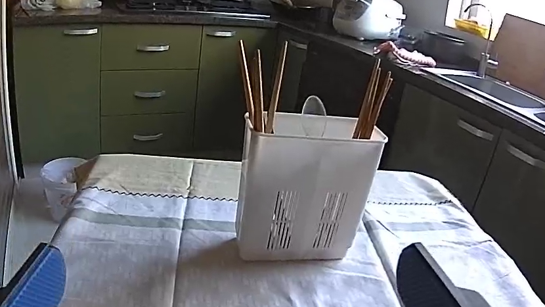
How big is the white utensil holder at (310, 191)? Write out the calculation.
Real size: about 16.1 cm
Edge pixels: (306, 259), (316, 116)
Size in the image = sqrt((316 - 306)^2 + (259 - 116)^2) = 143 px
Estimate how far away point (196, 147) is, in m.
2.086
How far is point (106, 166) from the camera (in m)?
0.595
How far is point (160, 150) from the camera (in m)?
2.017
